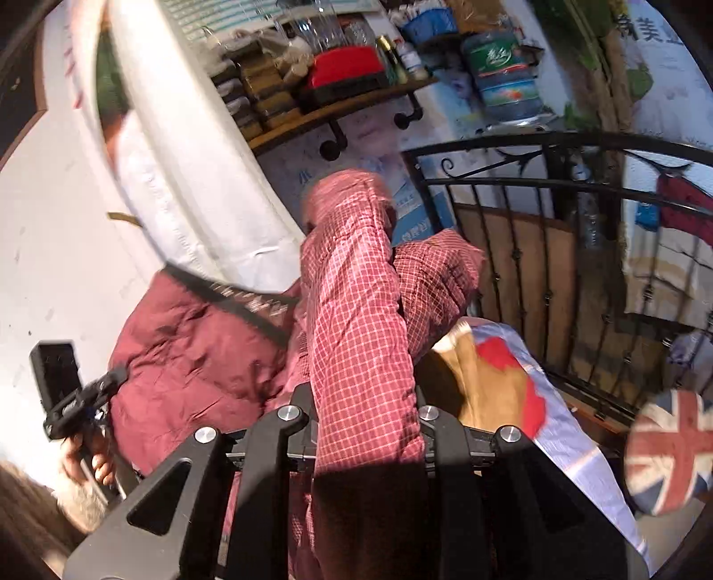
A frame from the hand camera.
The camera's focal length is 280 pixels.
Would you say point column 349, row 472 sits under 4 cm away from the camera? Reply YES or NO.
NO.

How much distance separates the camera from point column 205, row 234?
About 39.6 cm.

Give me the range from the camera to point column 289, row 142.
About 72.4 cm.

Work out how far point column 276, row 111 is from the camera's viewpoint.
About 51.3 cm.

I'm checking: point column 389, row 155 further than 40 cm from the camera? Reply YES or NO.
YES.

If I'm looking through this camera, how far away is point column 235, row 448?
About 6.4 cm.

